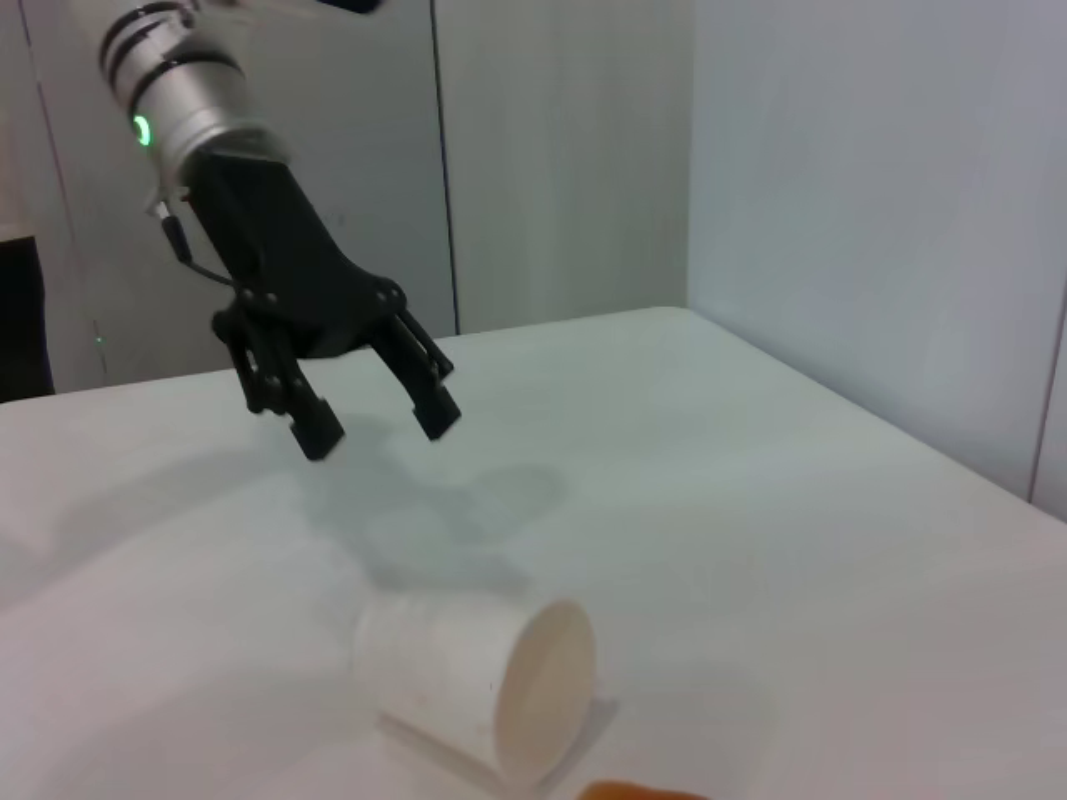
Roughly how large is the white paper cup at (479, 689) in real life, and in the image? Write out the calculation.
Physical size ≈ 10.4 cm
Opposite edges: (364, 683), (590, 696)
Apparent size = √((590 - 364)² + (696 - 683)²) = 226 px
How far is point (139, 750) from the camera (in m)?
0.47
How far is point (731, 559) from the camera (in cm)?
60.9
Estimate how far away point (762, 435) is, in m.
0.77
